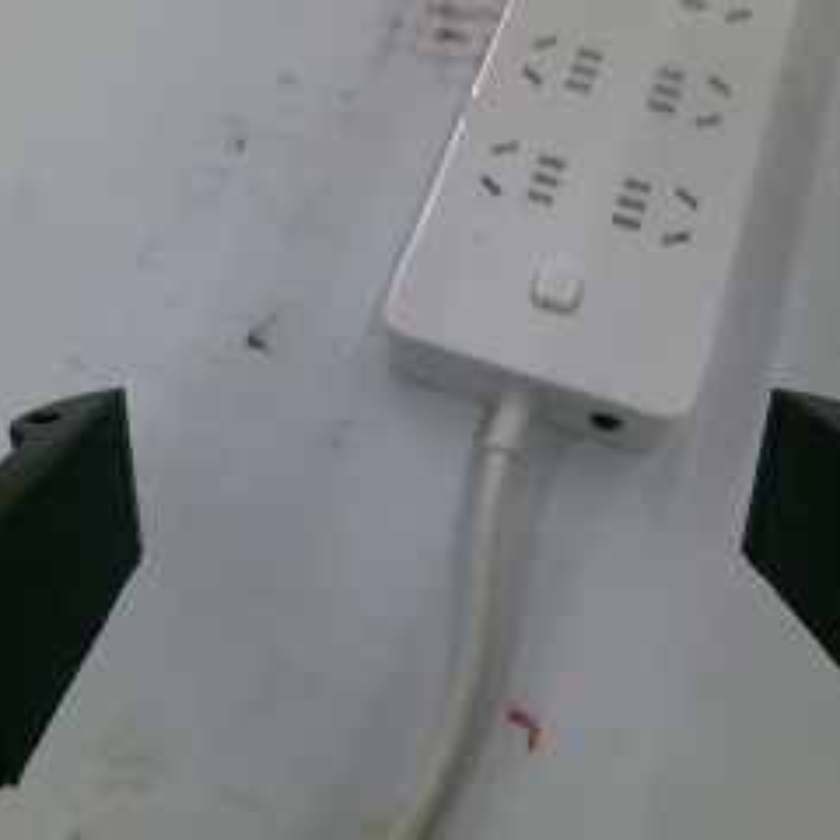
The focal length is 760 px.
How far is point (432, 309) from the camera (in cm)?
20.6
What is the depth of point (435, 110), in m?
0.262
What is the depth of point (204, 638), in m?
0.209
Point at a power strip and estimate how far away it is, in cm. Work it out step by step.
Pixel: (558, 295)
Opposite edges: (447, 155), (741, 231)
Apparent span = √((741 - 447)² + (231 - 155)²) = 304 px
Physical span ≈ 8.5 cm
Distance from the camera = focal length × physical span / apparent span = 760 × 8.5 / 304 = 21.2 cm
